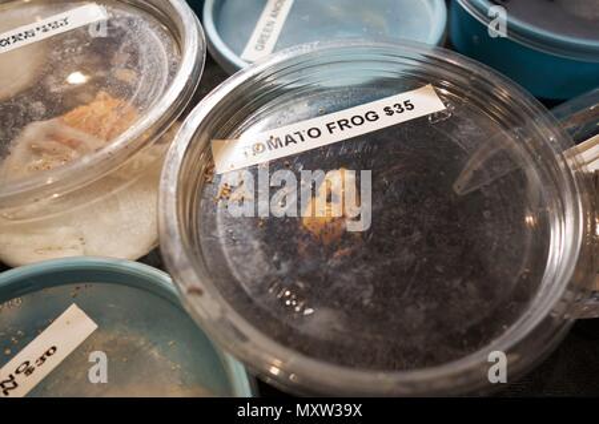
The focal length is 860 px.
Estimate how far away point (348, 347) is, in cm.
21.2
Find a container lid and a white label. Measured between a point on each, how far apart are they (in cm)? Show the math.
Container lid: at (372, 217), depth: about 23.2 cm
White label: at (324, 130), depth: about 24.8 cm
Offset in the image plane: about 2.8 cm
Depth offset = 24.8 - 23.2 = 1.6 cm
Straight-line distance = sqrt(offset in the image plane^2 + depth offset^2) = sqrt(2.8^2 + 1.6^2) = 3.2 cm
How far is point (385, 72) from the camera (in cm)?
25.9
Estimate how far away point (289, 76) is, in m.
0.256
